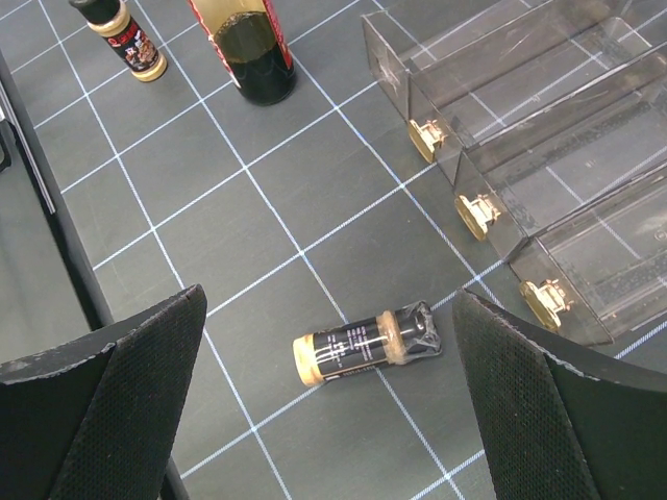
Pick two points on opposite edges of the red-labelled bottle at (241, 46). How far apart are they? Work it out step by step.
Physical span ≈ 5.9 cm
Endpoints: (220, 57), (279, 27)
Span in the image = √((279 − 220)² + (57 − 27)²) = 66 px
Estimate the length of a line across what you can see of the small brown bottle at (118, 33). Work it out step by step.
Physical span ≈ 3.6 cm
Endpoints: (108, 43), (134, 20)
Span in the image = √((134 − 108)² + (43 − 20)²) = 35 px
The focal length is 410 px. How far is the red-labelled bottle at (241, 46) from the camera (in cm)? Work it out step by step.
Depth = focal length × physical span ÷ span in the image = 410 × 5.9 ÷ 66 = 36.7 cm
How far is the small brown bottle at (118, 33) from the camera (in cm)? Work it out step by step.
Depth = focal length × physical span ÷ span in the image = 410 × 3.6 ÷ 35 = 42.2 cm
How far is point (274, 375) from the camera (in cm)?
33.5
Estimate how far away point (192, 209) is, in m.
0.398
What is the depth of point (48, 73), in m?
0.494
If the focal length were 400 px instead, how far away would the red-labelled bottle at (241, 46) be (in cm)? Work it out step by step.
Depth = focal length × physical span ÷ span in the image = 400 × 5.9 ÷ 66 = 35.8 cm
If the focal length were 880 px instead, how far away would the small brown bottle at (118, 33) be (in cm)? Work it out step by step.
Depth = focal length × physical span ÷ span in the image = 880 × 3.6 ÷ 35 = 90.5 cm
